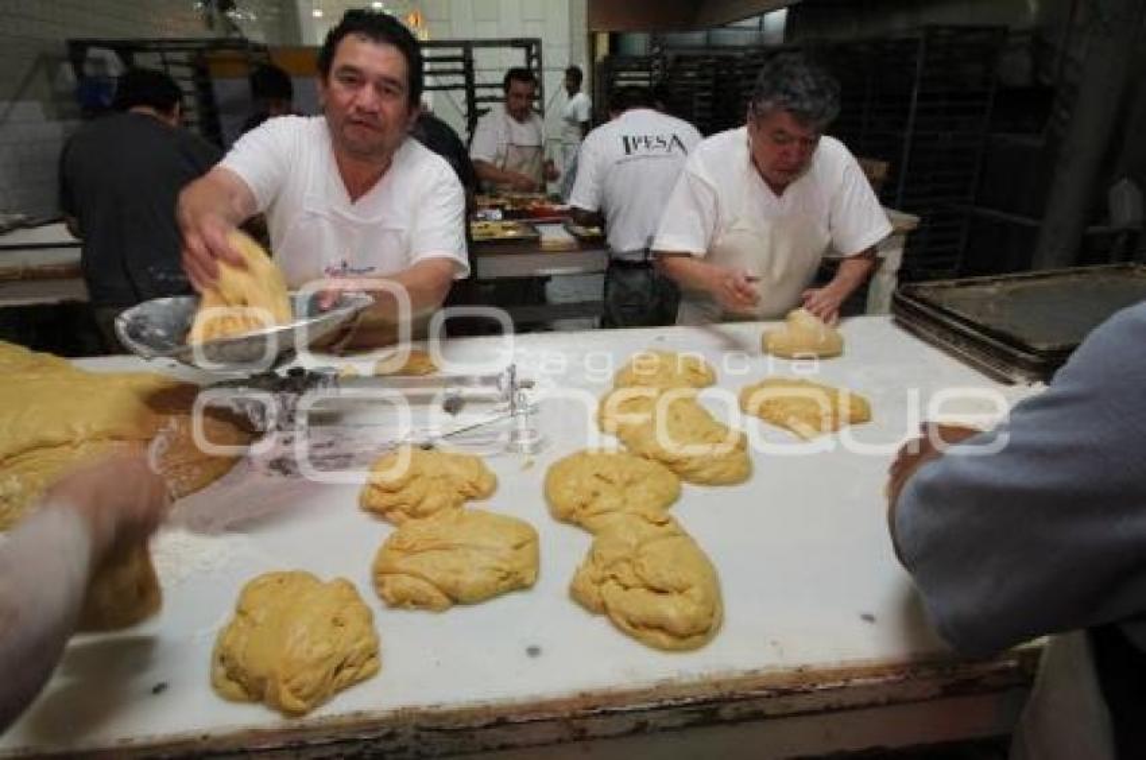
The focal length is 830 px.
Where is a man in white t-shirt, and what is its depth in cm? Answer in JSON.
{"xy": [343, 186], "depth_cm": 192.4}
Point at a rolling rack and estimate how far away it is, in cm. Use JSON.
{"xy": [922, 128], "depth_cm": 442.5}
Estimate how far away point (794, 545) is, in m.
1.392
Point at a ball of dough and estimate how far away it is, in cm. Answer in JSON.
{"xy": [294, 643], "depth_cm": 118.9}
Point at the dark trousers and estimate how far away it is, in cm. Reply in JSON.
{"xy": [638, 297], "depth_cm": 328.0}
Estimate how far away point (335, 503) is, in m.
1.495
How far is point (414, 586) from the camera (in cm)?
129.3
